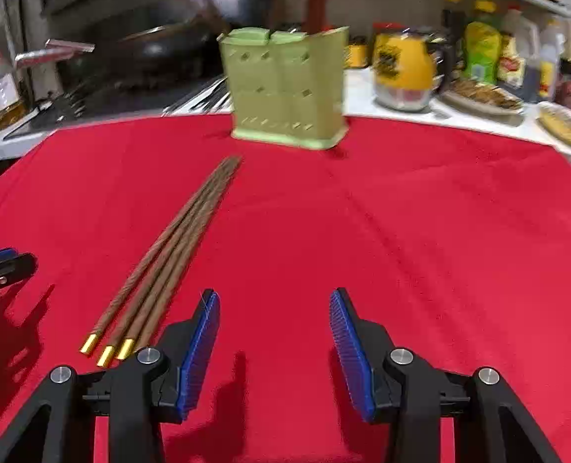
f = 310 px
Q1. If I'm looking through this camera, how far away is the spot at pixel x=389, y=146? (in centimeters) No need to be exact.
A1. Looks like 35 cm.

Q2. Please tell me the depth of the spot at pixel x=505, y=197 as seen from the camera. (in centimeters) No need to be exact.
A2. I'd say 26 cm.

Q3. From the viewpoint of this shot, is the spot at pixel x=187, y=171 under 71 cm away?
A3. Yes

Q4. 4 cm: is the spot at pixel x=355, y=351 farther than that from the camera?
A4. Yes

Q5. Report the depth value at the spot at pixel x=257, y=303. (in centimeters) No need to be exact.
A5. Estimated at 19 cm.

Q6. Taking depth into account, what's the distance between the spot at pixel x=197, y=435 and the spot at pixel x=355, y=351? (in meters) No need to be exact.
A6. It's about 0.11 m.

